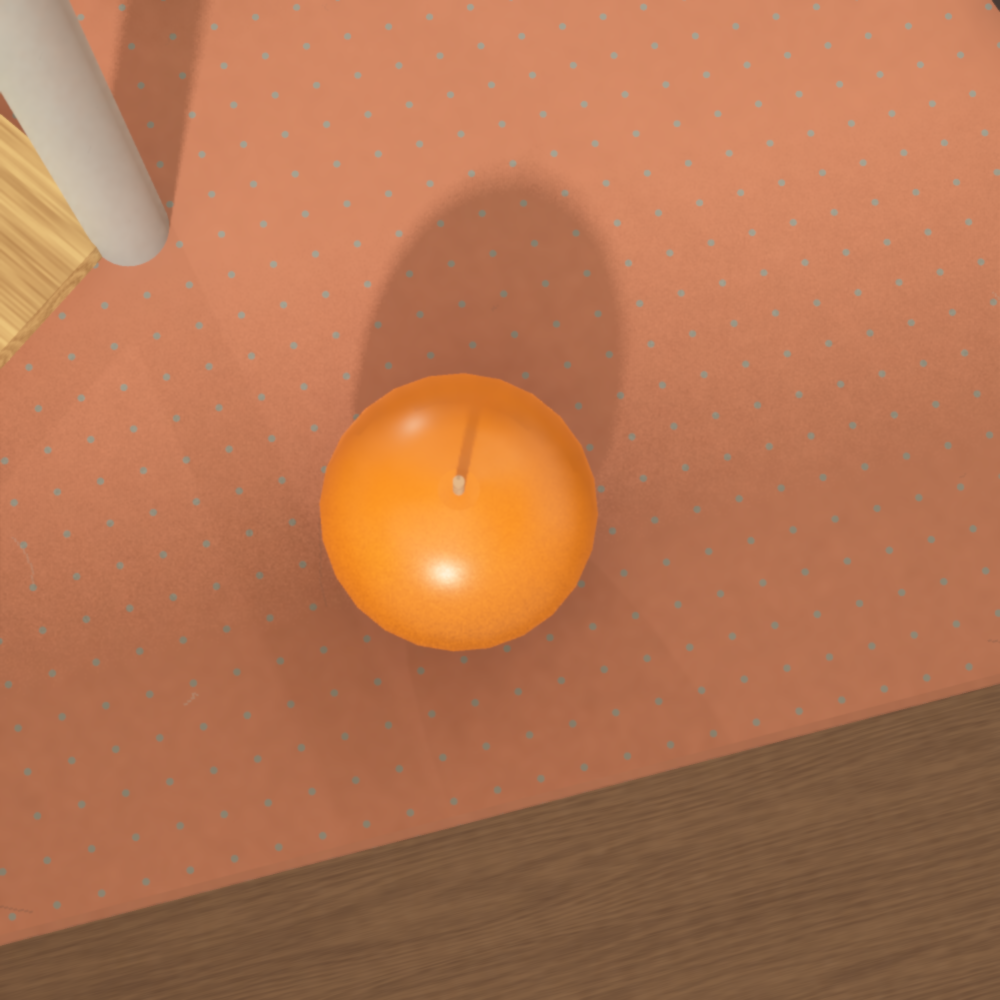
Prompt: How far is the spot at pixel [396, 490] from where the picture was taken in cm?
Response: 45.1

Prompt: How far is the spot at pixel [83, 60] from where the picture was taken in cm?
Response: 40.3

Prompt: The spot at pixel [684, 622] is how far from the camera in cm?
Response: 50.4

Prompt: If I'm looking through this camera, how far away is the spot at pixel [372, 566] in cm?
Response: 45.6

Prompt: Can you estimate how far the spot at pixel [83, 60] is from the spot at pixel [54, 165] in cm?
Response: 4.6

Prompt: Would the spot at pixel [54, 165] be more than 99 centimeters from the camera in this shot?
Response: nope

Prompt: What depth does the camera see the spot at pixel [383, 511] at in cm?
Response: 45.2

Prompt: how far away is the spot at pixel [458, 502] from the camera in this shot
In cm, please.
Response: 44.9

